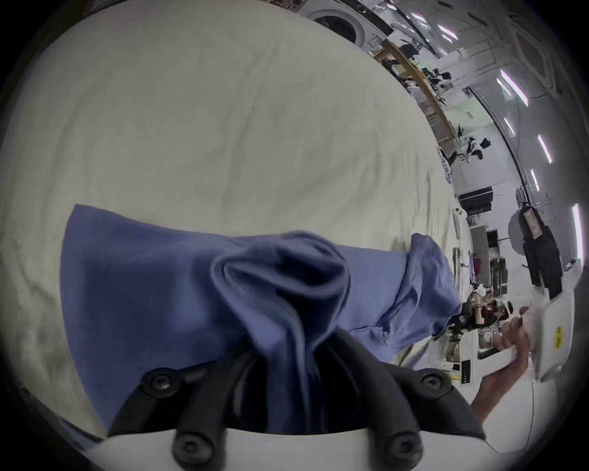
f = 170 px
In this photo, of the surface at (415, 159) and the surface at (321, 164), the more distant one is the surface at (415, 159).
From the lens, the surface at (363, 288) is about 127 millimeters away.
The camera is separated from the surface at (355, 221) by 168 millimeters.
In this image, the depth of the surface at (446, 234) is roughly 357 millimeters.
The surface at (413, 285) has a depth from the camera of 144 millimeters.
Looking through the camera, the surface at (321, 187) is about 152 millimeters away.
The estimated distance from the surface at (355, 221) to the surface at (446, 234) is 397 millimeters.
